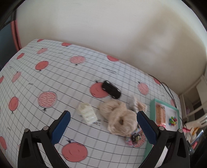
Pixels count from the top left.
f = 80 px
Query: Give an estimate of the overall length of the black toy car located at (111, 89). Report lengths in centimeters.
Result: 7.5 cm
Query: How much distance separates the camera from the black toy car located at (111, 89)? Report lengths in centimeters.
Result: 25.1 cm
